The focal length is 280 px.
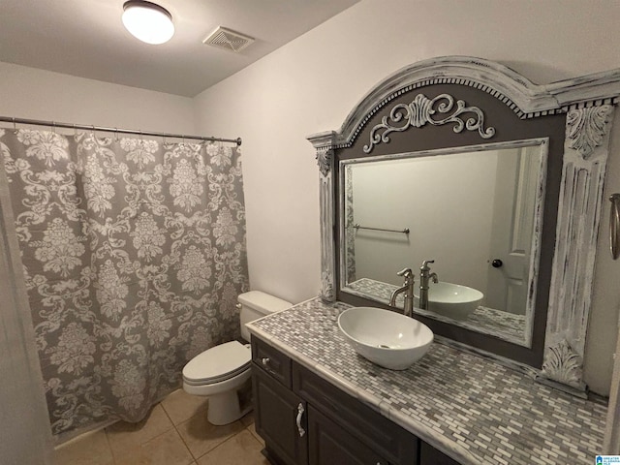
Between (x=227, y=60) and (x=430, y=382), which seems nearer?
(x=430, y=382)

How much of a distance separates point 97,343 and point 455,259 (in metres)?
2.22

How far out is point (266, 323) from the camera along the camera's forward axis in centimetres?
149

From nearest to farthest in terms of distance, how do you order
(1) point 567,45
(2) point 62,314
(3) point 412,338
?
(1) point 567,45
(3) point 412,338
(2) point 62,314

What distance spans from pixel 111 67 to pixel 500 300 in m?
2.73

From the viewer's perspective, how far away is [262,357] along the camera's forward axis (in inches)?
56.2

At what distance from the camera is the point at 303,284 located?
75.7 inches

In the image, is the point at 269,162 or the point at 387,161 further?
the point at 269,162

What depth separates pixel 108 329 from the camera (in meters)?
1.80

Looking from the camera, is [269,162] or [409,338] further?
[269,162]

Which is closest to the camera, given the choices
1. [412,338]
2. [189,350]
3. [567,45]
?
[567,45]

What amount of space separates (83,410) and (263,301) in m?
1.34

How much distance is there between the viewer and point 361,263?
62.5 inches

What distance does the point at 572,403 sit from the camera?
89 cm

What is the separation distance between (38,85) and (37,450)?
7.53 feet

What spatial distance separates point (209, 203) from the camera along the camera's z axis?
2.22 metres

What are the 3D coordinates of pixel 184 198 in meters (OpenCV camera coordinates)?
(-0.95, -0.26, 2.09)

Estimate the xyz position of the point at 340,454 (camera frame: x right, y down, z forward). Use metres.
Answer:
(0.12, 0.87, 1.08)

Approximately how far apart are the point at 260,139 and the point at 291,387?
5.40 ft

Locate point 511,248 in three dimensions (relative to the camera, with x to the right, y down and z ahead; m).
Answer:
(0.79, 0.06, 1.08)

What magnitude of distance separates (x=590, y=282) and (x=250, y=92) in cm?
216

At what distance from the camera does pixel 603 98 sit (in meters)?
0.82

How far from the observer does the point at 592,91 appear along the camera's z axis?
2.70ft
